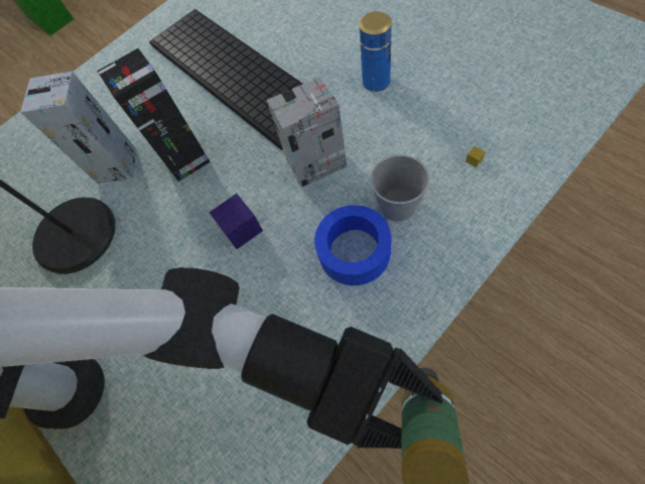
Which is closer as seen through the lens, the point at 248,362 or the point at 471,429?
the point at 248,362

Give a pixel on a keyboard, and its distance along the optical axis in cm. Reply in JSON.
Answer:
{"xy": [226, 69], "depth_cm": 86.8}

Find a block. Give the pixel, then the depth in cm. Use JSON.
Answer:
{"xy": [236, 221], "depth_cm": 67.1}

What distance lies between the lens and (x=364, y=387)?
0.423m

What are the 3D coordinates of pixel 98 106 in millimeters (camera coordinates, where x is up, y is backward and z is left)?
(224, -717, 370)

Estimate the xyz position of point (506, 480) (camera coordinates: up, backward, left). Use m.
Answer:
(-0.688, -1.253, -0.531)

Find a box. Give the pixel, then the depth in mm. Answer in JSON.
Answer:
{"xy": [79, 126], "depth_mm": 670}

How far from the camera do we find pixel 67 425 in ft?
1.967

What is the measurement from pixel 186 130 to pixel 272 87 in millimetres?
212

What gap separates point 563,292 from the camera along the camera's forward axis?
1458 mm

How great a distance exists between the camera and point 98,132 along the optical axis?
2.317ft

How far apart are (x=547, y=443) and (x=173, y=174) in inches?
50.23

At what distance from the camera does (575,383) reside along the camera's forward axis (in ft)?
4.387

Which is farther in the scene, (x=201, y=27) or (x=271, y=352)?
(x=201, y=27)

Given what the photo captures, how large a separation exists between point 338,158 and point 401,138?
0.128 meters

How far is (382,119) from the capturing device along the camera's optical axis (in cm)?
78.7

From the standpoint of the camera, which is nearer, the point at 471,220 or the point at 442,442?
the point at 442,442

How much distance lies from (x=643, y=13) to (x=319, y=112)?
6.955 feet

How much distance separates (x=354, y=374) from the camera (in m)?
0.421

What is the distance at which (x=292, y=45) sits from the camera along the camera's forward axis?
0.897m
